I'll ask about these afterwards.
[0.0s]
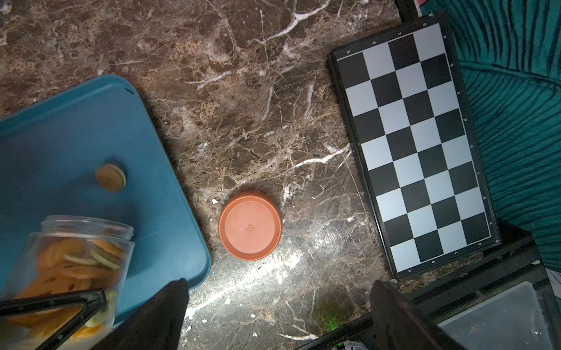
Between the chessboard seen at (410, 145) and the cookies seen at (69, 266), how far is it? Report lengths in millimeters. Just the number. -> 367
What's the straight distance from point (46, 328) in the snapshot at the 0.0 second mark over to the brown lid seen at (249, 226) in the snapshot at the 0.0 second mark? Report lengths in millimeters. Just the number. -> 180
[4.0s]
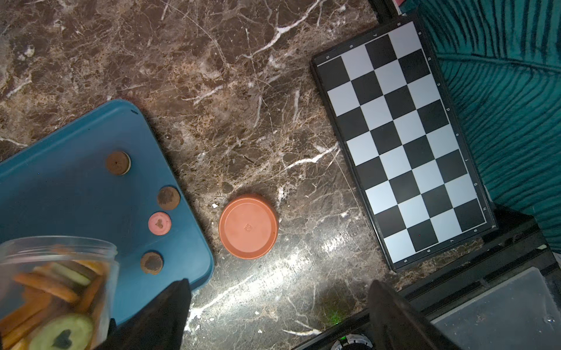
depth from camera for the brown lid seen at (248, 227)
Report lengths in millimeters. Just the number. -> 264
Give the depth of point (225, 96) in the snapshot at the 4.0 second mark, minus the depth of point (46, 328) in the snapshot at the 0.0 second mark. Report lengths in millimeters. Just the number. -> 127
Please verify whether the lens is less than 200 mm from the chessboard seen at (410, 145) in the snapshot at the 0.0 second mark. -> Nope
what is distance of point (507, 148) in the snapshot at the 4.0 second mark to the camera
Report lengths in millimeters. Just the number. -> 262
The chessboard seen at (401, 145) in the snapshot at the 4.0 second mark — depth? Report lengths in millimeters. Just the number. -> 246
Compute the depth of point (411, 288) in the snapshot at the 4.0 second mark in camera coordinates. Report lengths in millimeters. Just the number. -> 267
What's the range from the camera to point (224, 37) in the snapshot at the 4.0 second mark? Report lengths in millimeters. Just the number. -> 275
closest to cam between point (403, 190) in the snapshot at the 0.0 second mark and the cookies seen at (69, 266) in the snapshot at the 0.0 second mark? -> cookies seen at (69, 266) in the snapshot at the 0.0 second mark
